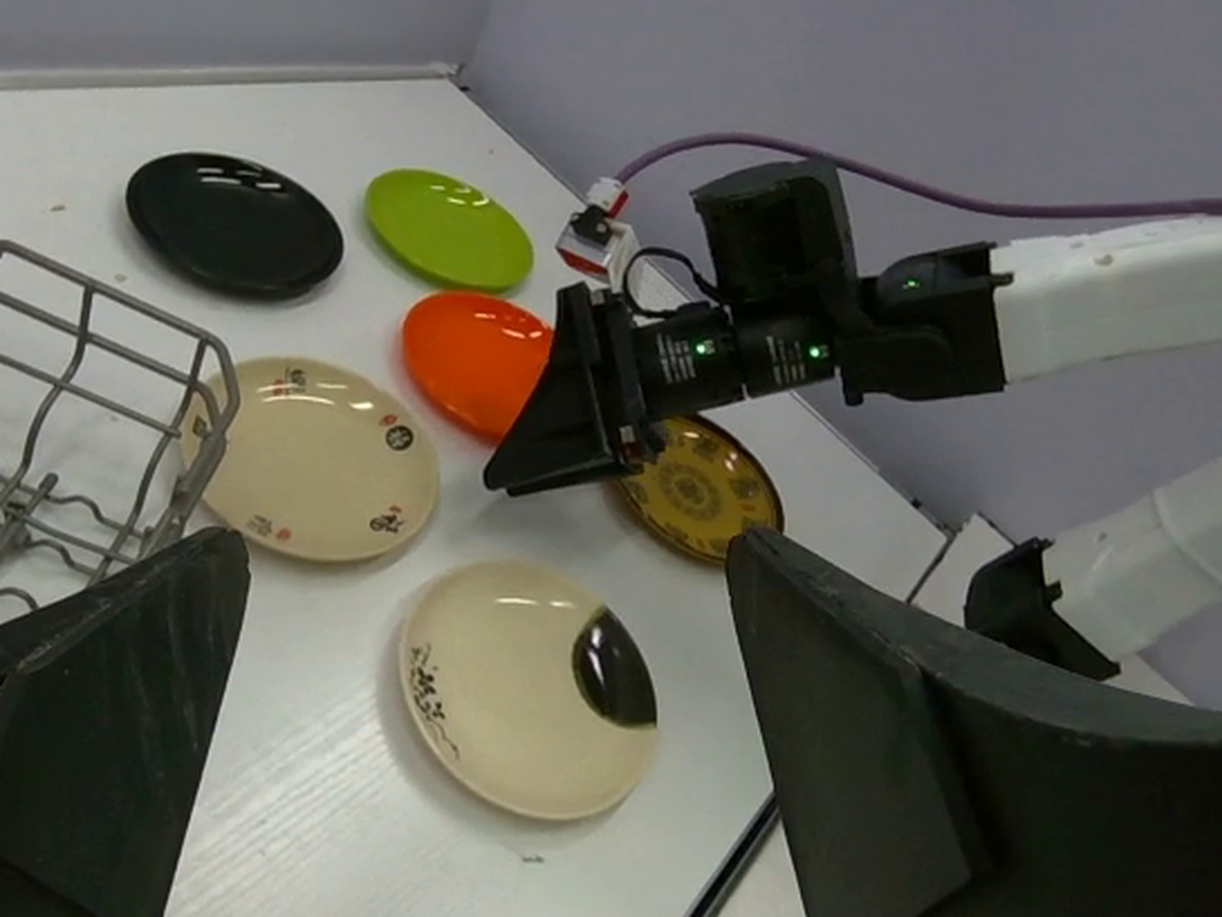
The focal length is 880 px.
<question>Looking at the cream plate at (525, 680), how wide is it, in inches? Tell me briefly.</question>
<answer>The cream plate at (525, 680) has a width of 5.9 inches.</answer>
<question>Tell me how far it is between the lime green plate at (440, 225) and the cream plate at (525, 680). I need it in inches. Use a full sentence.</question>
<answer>The estimated distance from the cream plate at (525, 680) to the lime green plate at (440, 225) is 16.3 inches.</answer>
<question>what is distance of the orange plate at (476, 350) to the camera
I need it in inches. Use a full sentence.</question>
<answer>In camera coordinates, the orange plate at (476, 350) has a depth of 25.6 inches.</answer>
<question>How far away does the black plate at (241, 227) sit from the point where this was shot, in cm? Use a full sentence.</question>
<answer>From the lens, the black plate at (241, 227) is about 62.3 centimetres away.</answer>
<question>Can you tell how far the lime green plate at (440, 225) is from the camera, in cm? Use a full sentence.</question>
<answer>Measured from the camera, the lime green plate at (440, 225) is 74.3 centimetres away.</answer>
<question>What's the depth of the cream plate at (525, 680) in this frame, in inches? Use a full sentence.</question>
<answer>The cream plate at (525, 680) has a depth from the camera of 19.0 inches.</answer>
